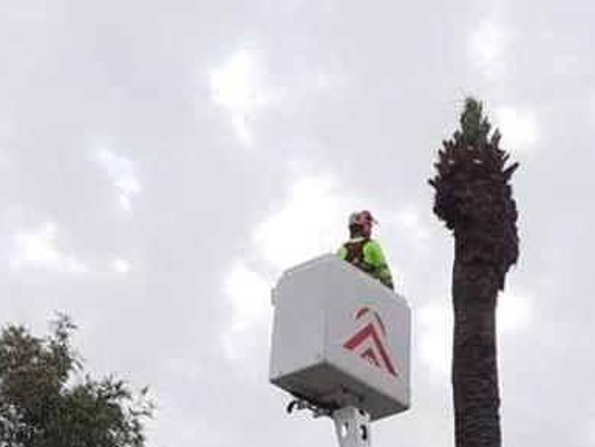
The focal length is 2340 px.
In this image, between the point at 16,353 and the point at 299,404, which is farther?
the point at 16,353

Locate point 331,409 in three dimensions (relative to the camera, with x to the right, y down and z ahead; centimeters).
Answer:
(24, 130, 1645)

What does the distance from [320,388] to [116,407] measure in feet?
47.0

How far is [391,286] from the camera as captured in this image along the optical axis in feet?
56.6

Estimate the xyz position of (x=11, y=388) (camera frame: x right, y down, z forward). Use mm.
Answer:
(-3656, 2118, 30222)

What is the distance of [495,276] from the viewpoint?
19.0 m

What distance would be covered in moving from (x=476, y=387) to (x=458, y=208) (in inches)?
77.3

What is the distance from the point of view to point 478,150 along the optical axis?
19.6 meters

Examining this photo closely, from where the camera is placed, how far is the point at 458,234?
761 inches

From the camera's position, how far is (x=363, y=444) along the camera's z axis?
16421mm

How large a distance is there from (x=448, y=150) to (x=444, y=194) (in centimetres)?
39

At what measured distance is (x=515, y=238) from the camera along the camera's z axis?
19417 mm

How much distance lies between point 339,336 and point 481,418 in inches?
81.7

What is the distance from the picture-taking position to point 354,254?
17.3m

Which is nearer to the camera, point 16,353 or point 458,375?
point 458,375

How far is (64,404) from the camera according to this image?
30.1 m

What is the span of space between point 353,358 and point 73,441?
1420 centimetres

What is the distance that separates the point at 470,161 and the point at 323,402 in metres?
3.71

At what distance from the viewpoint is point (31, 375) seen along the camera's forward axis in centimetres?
3029

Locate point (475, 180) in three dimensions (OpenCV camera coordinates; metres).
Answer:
(1.47, -0.36, 19.38)
